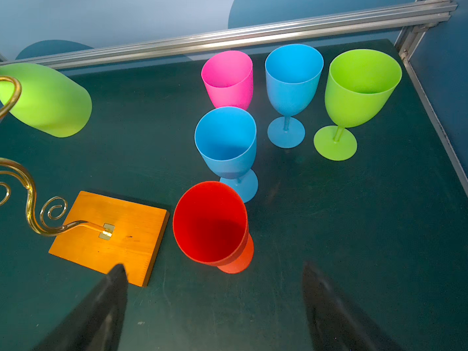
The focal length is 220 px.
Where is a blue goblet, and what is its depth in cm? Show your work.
Pixel: (294, 65)
Opposite edges: (273, 143), (299, 44)
Apparent span = √((299 − 273)² + (143 − 44)²) = 102 px
Real span ≈ 18.1 cm
Depth = focal length × real span / apparent span = 220 × 18.1 / 102 = 39.0 cm
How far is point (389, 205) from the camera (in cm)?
35.7
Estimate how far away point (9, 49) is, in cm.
71.3
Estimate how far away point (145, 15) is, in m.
0.58
